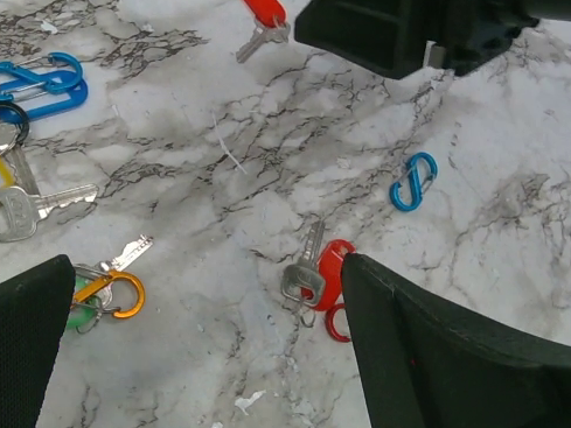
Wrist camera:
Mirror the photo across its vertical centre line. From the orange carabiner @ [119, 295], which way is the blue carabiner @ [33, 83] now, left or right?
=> right
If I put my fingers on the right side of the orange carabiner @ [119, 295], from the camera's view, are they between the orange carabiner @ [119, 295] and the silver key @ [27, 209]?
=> no
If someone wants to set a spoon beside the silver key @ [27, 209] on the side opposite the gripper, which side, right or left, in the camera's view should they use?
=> left
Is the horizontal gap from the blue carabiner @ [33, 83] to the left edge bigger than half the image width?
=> no
